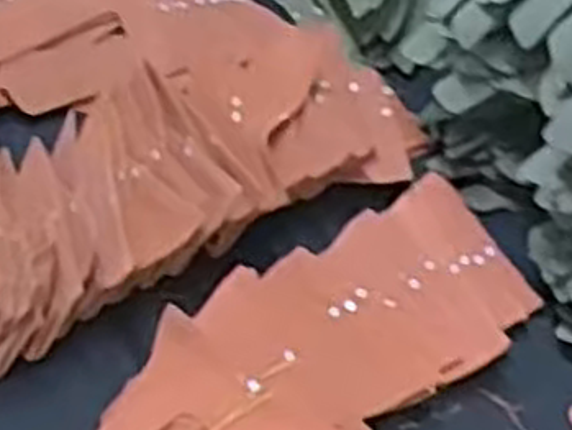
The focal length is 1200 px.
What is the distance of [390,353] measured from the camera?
0.790m

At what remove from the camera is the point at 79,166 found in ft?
2.900

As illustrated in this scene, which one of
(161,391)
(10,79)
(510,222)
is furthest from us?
(10,79)

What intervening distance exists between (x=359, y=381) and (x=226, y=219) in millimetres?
157

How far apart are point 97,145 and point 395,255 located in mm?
235

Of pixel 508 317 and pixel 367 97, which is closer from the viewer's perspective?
pixel 508 317

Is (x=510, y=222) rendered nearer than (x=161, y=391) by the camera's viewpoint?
No

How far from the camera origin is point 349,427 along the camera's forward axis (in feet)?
2.472

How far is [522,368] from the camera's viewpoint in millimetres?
795

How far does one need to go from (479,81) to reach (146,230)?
256mm

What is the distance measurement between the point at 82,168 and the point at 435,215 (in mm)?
261

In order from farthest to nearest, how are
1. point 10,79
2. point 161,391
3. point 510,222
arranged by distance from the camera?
point 10,79 > point 510,222 > point 161,391

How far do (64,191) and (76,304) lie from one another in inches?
3.50

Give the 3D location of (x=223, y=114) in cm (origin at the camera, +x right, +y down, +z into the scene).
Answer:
(-4.6, -7.5, 89.6)

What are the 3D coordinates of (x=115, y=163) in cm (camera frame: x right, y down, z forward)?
(-12.4, -3.8, 87.8)

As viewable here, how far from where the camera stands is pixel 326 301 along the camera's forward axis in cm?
82.7

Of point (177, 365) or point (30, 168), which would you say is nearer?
point (177, 365)

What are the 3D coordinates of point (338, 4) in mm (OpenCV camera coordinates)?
(45, -180, 1025)

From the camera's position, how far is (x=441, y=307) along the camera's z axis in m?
0.817

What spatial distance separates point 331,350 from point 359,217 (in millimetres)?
140

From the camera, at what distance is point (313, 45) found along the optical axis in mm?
984

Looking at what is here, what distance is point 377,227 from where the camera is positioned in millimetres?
885

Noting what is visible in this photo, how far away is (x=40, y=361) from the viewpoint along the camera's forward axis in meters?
0.856
